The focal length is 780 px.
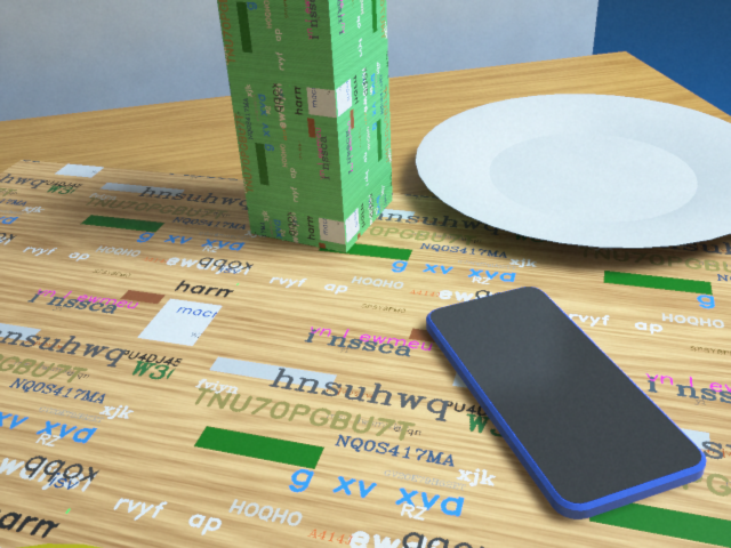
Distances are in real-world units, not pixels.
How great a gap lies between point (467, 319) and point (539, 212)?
0.420 feet

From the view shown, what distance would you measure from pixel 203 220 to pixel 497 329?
222 millimetres

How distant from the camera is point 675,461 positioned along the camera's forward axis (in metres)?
0.309

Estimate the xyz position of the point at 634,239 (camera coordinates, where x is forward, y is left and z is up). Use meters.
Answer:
(0.440, -0.152, 0.020)

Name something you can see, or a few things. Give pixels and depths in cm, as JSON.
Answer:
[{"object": "plate", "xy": [585, 169], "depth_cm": 54.0}, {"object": "phone", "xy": [563, 403], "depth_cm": 34.0}]

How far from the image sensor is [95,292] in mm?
446

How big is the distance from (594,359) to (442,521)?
115 mm

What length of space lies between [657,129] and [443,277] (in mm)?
246

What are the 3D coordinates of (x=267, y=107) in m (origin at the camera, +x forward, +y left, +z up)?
(0.437, 0.055, 0.094)

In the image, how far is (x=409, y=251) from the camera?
0.467 meters

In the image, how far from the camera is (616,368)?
0.357 m

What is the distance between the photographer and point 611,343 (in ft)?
1.266

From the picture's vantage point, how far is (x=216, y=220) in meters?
0.511

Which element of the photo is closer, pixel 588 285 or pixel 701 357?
pixel 701 357

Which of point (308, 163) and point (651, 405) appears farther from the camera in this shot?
point (308, 163)

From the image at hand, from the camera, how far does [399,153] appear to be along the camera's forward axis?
0.588m

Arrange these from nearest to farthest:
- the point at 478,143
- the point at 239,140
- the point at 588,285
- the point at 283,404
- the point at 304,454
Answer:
the point at 304,454 < the point at 283,404 < the point at 588,285 < the point at 239,140 < the point at 478,143

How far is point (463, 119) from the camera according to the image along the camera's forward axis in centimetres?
59.7
